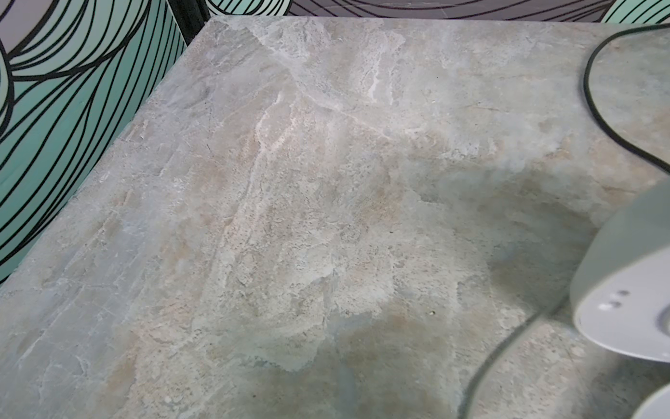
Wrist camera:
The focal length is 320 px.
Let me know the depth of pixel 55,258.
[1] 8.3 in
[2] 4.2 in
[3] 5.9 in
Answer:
1
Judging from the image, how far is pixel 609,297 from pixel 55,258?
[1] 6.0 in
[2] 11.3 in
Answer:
2
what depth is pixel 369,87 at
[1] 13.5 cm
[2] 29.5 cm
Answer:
2
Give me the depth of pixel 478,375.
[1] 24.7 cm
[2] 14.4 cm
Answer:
2
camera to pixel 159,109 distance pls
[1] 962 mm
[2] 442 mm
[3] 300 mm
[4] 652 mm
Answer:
3
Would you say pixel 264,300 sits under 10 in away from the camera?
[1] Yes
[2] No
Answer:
1
